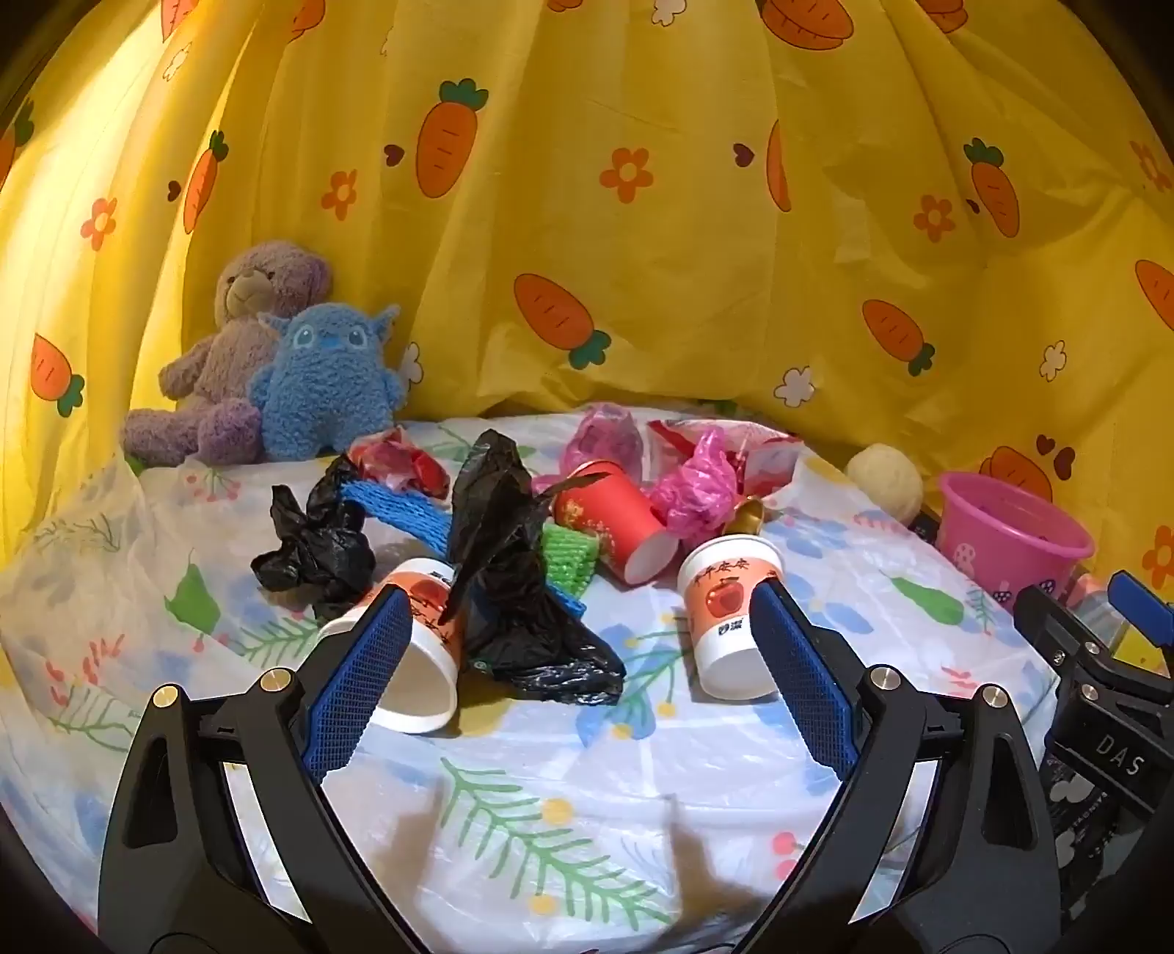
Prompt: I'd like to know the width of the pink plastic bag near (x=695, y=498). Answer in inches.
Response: About 2in

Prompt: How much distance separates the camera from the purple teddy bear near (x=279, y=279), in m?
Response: About 0.48m

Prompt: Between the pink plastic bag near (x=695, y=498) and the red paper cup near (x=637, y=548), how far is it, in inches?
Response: About 2in

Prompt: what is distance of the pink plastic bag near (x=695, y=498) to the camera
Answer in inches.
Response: About 11in

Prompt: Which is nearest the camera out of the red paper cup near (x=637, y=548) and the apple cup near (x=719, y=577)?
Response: The apple cup

